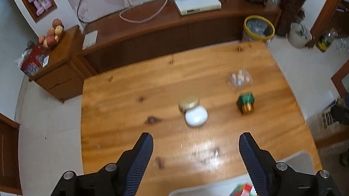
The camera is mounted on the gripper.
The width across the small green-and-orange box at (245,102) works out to 4.4 cm.
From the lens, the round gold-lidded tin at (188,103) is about 37.0 cm away.
